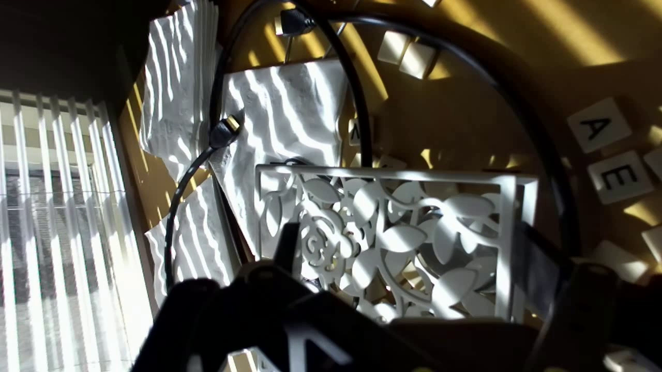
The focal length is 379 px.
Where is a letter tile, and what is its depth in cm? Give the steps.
Position in the image: (620, 177)
Opposite edges: (613, 157), (627, 198)
Size in pixels = sqrt((627 - 613)^2 + (198 - 157)^2) = 43 px
Real size: about 1.9 cm
Depth = focal length * real size / size in pixels = 379 * 1.9 / 43 = 16.7 cm
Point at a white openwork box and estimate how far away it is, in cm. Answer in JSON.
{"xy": [403, 239], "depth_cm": 17.8}
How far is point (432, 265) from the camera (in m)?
0.17
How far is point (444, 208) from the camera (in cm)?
16.6
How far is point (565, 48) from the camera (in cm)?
18.5
